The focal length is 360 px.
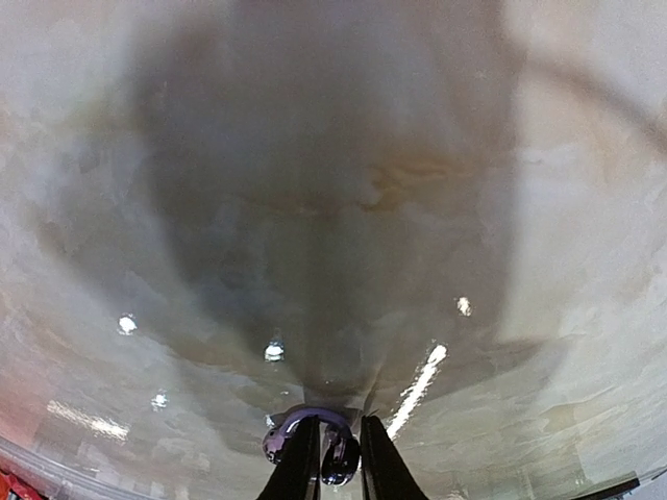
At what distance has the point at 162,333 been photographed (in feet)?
0.253

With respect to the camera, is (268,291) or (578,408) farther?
(578,408)

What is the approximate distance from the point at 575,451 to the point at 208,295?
191 mm

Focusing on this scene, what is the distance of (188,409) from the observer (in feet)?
0.326

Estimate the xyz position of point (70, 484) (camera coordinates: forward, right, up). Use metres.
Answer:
(0.244, -0.280, -0.250)

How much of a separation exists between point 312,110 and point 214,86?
0.048 ft

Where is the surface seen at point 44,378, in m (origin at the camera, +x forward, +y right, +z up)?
(0.101, -0.115, -0.051)

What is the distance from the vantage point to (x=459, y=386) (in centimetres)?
8.8

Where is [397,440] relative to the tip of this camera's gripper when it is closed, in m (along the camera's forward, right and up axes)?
(0.014, 0.020, -0.012)

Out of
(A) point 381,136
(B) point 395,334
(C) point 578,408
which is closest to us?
(A) point 381,136

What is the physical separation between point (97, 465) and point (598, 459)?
0.323 m

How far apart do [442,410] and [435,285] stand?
5.3 cm

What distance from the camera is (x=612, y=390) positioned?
3.81 inches

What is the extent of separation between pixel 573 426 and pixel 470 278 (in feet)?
0.367

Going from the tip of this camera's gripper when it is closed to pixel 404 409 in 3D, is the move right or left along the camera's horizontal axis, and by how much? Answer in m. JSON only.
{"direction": "right", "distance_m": 0.019}

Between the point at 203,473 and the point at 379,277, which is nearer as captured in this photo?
the point at 379,277

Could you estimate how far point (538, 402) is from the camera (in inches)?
3.79

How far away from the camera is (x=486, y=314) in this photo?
2.78 inches

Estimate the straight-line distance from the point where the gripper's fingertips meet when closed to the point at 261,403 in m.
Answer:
0.024

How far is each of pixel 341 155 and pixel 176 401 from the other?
9.2cm

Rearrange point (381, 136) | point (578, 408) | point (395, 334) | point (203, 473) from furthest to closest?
point (203, 473)
point (578, 408)
point (395, 334)
point (381, 136)

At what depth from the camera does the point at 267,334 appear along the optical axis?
2.96 inches

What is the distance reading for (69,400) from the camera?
0.109 meters

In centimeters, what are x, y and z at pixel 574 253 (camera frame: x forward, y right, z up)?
(6.1, 4.9, -0.1)

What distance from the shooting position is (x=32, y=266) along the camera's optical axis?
66 mm

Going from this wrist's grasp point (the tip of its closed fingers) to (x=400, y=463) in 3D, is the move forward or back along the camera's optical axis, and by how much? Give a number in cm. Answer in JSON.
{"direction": "back", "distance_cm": 2.6}

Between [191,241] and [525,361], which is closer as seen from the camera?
[191,241]
